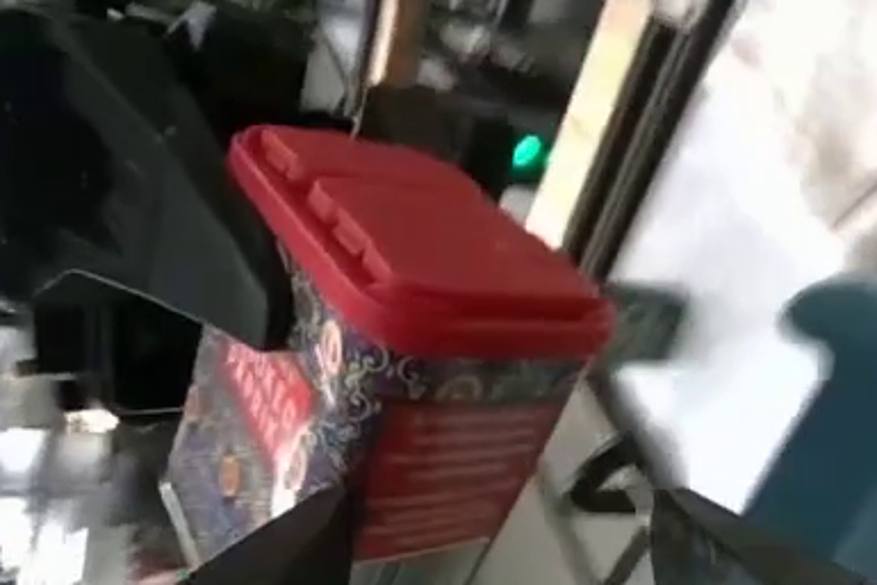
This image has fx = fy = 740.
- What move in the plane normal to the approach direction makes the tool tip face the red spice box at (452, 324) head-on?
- 0.8 centimeters to the left; 2.9 centimeters up.
